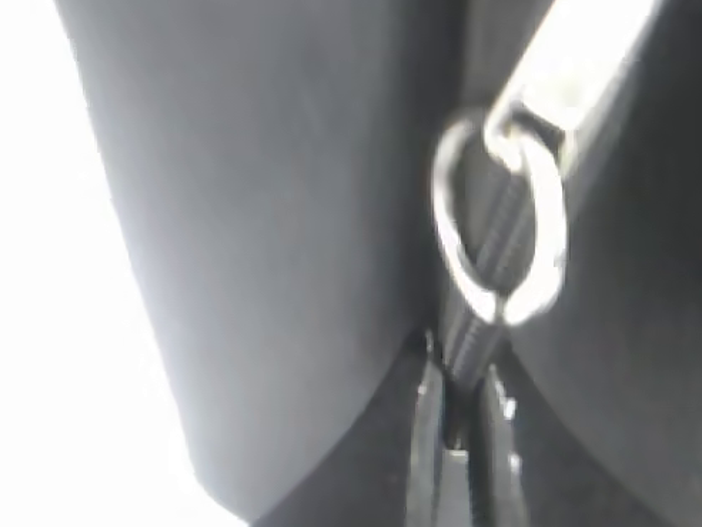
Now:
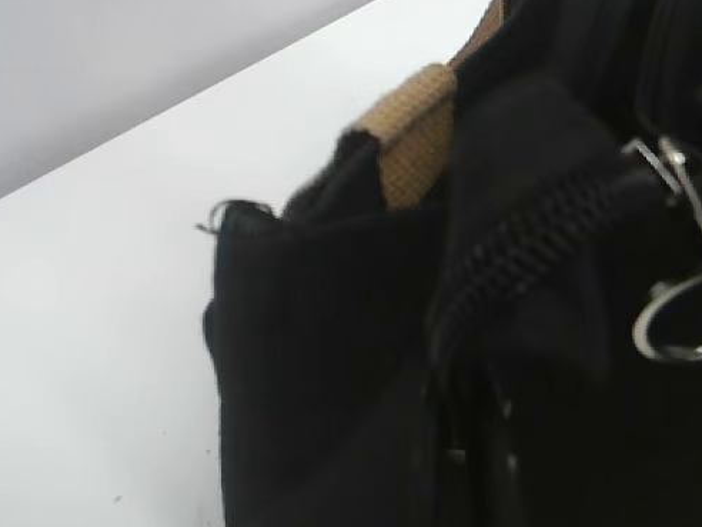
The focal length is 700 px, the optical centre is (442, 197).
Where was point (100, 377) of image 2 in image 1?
out of view
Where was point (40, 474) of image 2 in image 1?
out of view
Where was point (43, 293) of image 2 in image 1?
out of view
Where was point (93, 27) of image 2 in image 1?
out of view
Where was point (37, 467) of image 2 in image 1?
out of view
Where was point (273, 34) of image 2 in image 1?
out of view
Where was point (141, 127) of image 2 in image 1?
out of view
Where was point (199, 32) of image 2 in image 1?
out of view
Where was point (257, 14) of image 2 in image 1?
out of view
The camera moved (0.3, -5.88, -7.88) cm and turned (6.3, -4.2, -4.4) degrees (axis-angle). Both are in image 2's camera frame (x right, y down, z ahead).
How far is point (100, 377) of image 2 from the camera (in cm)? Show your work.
Same point in image 1: out of view, so can't triangulate
Estimated depth: about 29.7 cm
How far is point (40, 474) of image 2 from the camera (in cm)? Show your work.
Same point in image 1: out of view, so can't triangulate
Estimated depth: about 26.7 cm
